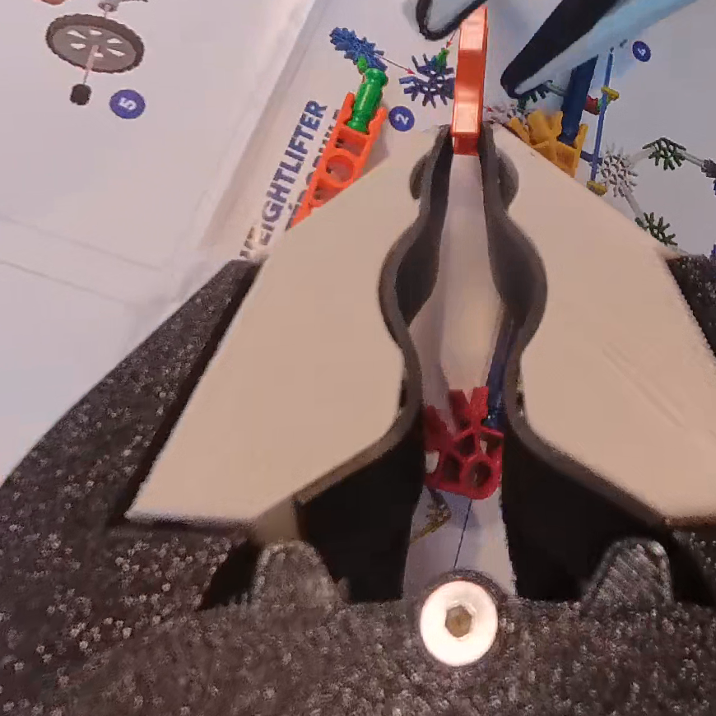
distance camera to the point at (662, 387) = 0.07 m
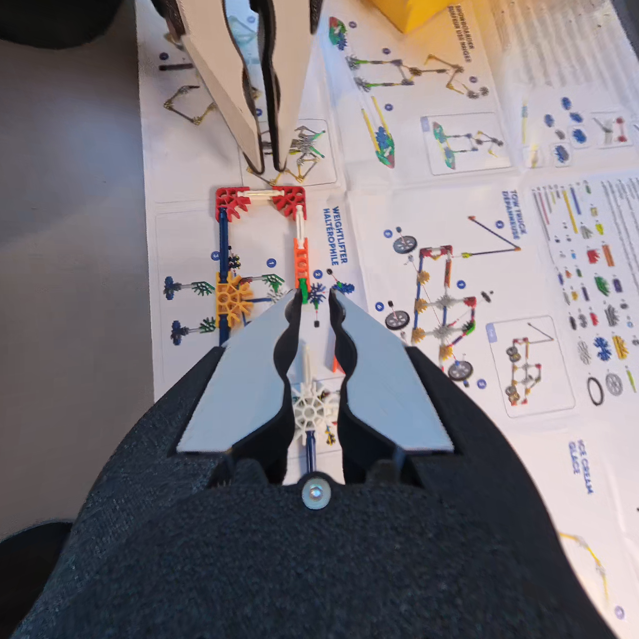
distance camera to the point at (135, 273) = 0.18 m
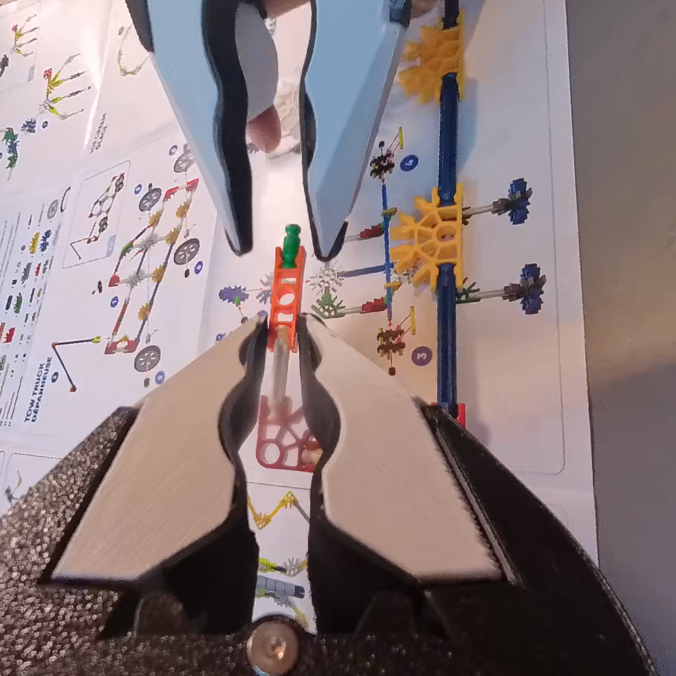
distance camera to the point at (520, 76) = 0.17 m
